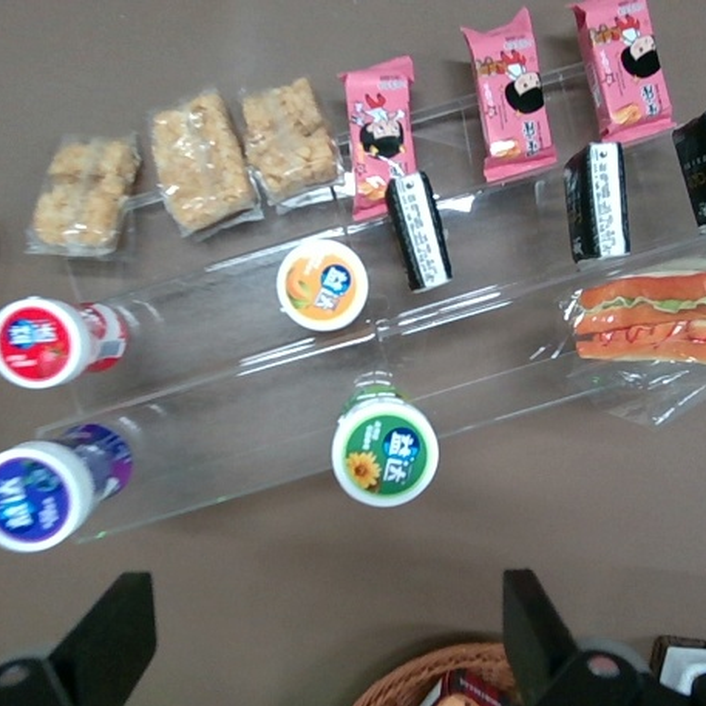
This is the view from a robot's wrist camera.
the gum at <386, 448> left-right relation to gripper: right
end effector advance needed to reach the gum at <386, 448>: 5.9 inches
